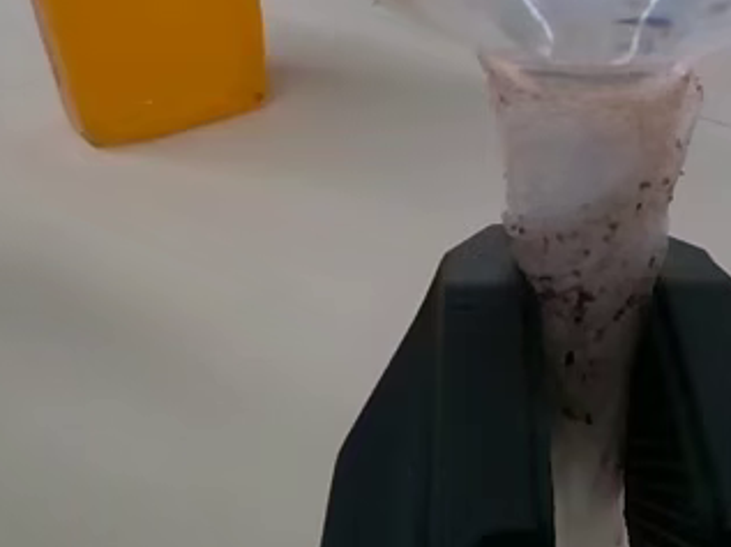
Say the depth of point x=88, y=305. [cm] approx. 19.4 centimeters
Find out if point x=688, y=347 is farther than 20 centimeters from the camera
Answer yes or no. no
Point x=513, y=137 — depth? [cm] approx. 7.0 centimeters
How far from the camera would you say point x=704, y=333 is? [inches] approx. 2.8 inches
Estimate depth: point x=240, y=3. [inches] approx. 9.6 inches
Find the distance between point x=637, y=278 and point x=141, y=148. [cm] approx. 20.1 centimeters
